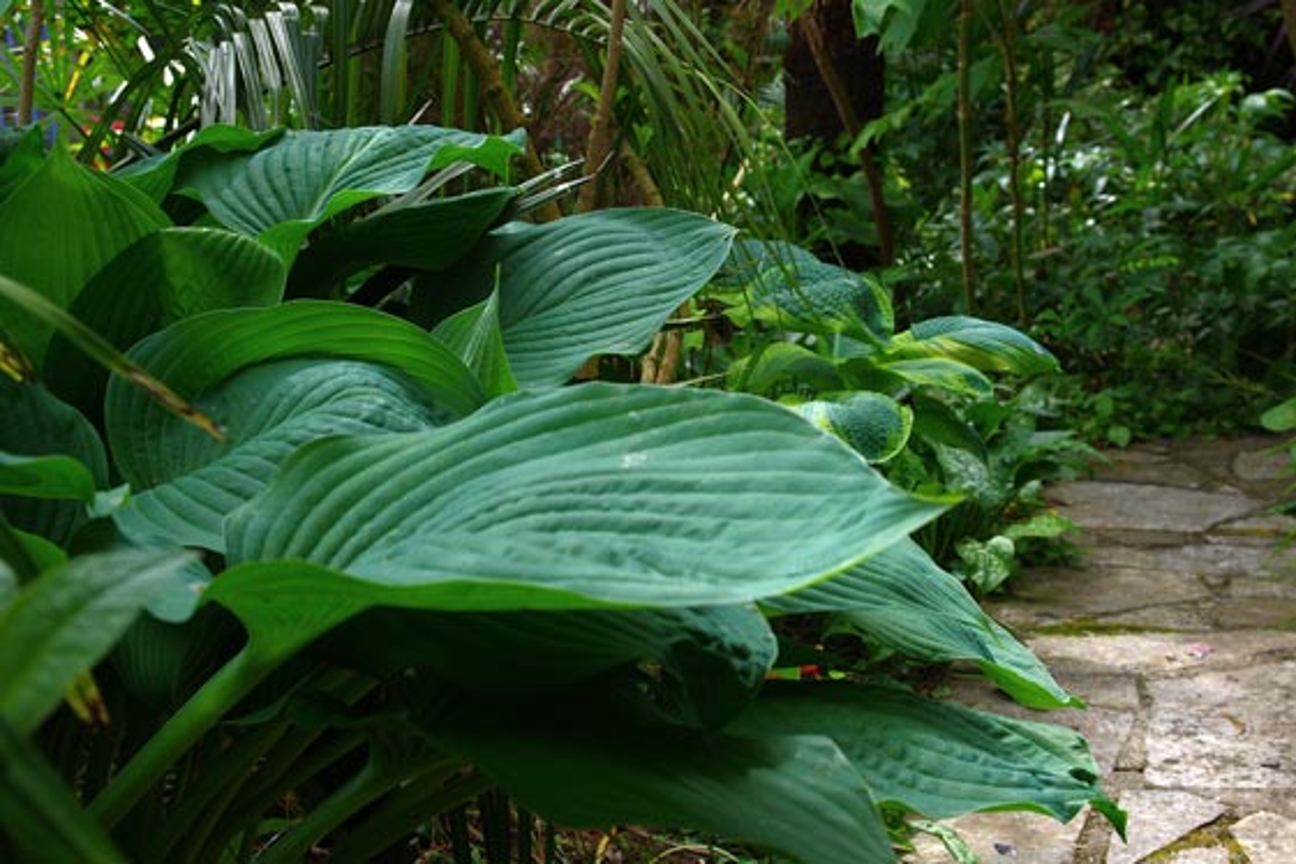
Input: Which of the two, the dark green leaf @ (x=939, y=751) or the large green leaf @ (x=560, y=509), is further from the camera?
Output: the dark green leaf
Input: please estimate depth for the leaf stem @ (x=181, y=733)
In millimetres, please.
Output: 1168 millimetres
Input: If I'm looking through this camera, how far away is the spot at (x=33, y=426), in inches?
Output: 50.9 inches
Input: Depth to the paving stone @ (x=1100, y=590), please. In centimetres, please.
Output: 372.3 centimetres
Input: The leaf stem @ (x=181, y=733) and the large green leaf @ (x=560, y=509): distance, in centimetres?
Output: 22.4 centimetres
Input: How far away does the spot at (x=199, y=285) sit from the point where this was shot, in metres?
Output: 1.448 metres
